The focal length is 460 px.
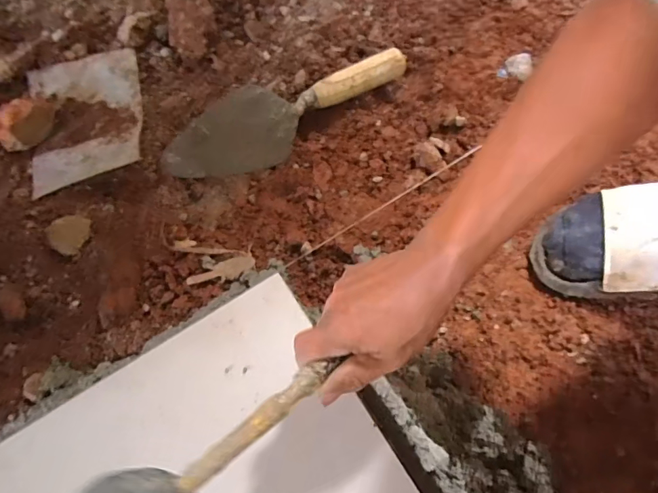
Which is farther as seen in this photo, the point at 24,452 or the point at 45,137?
the point at 45,137

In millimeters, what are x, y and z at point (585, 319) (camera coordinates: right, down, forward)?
(267, 76, 477)

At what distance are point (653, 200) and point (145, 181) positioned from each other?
54.3cm

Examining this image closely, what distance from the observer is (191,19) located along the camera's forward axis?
1.936 ft

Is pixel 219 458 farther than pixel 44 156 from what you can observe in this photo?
No

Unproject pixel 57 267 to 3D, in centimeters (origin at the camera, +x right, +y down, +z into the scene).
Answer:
(-28.8, 2.2, 48.6)

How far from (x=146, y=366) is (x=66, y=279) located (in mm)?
146

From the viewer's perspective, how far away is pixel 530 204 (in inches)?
11.36

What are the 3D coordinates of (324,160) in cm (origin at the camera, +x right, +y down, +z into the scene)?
(-0.5, -10.0, 52.8)

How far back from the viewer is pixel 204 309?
18.00 inches

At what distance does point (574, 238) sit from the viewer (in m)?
0.479

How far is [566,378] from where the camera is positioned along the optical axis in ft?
1.471

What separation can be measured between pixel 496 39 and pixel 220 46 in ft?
1.192

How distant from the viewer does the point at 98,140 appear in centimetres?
54.2

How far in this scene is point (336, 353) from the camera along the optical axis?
0.314 meters

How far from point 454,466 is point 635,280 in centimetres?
25.9

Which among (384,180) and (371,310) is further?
(384,180)

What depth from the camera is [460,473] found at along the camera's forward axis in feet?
1.264

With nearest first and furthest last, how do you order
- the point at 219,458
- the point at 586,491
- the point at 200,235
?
1. the point at 219,458
2. the point at 586,491
3. the point at 200,235

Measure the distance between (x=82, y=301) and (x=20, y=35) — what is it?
42.4 centimetres

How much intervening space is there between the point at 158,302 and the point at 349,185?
241mm

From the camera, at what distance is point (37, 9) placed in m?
0.658

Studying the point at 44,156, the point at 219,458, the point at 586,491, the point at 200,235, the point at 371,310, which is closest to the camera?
the point at 219,458
